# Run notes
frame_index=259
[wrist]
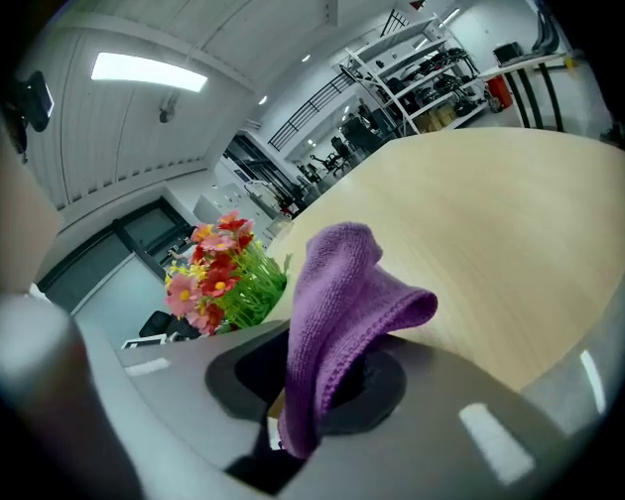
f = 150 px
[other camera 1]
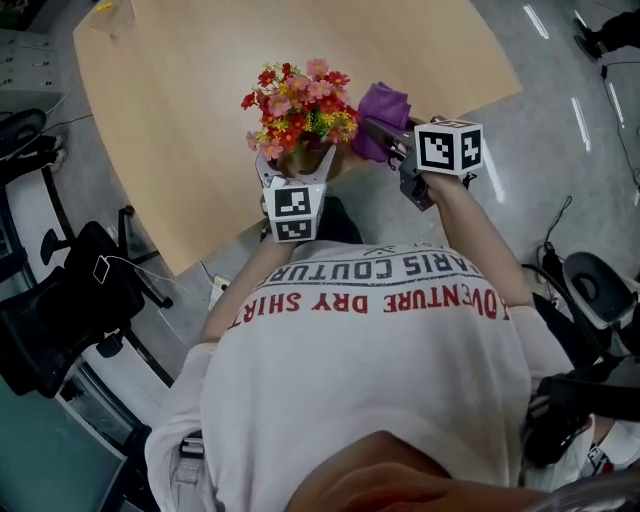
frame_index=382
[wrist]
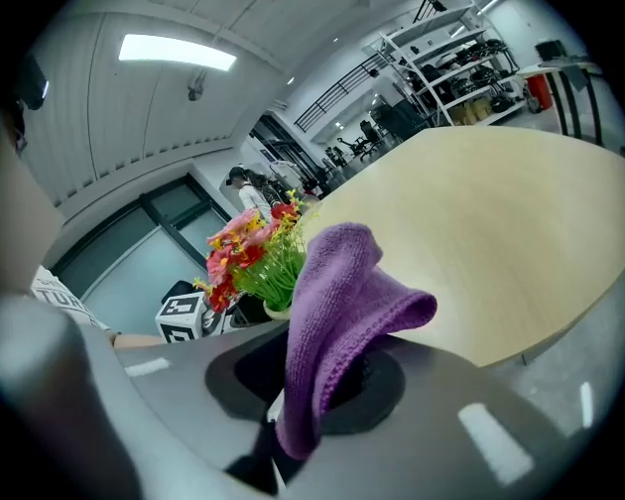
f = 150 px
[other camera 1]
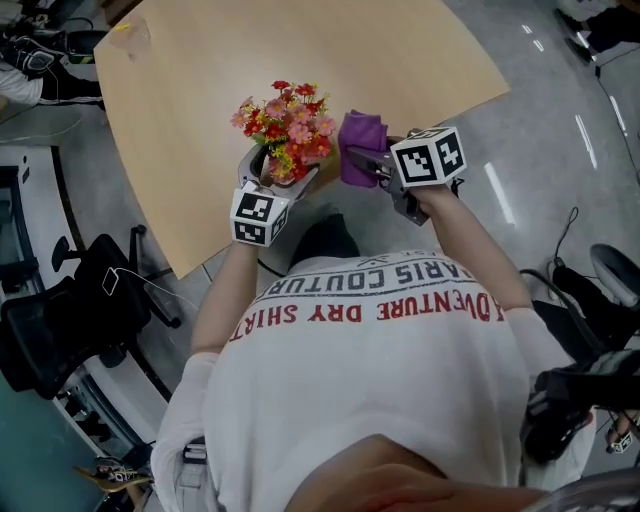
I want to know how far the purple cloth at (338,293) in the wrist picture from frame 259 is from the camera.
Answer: 3.1 inches
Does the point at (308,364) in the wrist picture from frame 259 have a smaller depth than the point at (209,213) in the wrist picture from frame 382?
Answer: yes
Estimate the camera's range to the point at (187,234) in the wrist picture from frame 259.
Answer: 87.5 inches
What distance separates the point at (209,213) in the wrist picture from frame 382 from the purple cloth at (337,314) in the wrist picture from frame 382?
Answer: 120.2 inches
